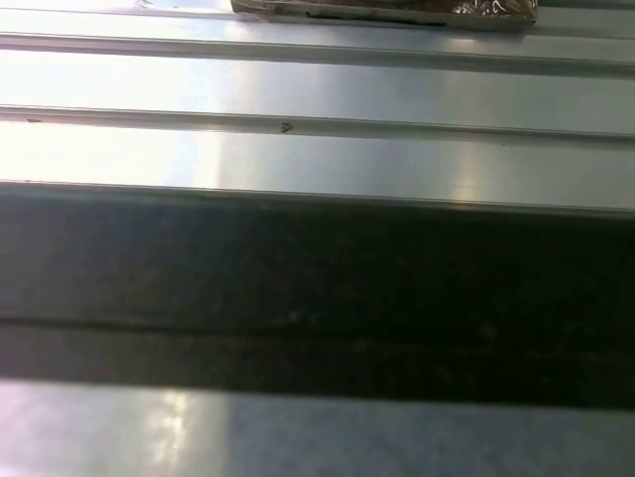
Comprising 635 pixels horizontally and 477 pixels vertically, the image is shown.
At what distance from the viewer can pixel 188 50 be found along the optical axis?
0.692ft

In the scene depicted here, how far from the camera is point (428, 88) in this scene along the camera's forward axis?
8.25 inches

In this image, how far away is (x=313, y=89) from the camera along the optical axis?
0.209 meters

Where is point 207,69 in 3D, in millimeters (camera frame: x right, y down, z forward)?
(-57, -93, 210)

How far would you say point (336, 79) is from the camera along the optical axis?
0.210m

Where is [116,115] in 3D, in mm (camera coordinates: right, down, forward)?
(-106, -68, 208)

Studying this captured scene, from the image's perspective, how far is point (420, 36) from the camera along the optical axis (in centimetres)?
21.1

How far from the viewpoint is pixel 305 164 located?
207mm

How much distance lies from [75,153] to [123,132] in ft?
0.088

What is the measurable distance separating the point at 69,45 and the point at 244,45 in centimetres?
9.6

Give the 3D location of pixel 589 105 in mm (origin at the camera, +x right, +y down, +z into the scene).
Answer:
(149, -74, 211)

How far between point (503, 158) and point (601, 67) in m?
0.078

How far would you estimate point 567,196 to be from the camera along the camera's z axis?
0.204 metres

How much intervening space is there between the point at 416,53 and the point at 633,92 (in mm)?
121

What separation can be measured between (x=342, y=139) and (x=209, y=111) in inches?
2.84

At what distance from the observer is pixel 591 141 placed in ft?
0.689

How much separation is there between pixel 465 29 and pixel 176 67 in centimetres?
15.8

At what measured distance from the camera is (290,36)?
0.210 metres
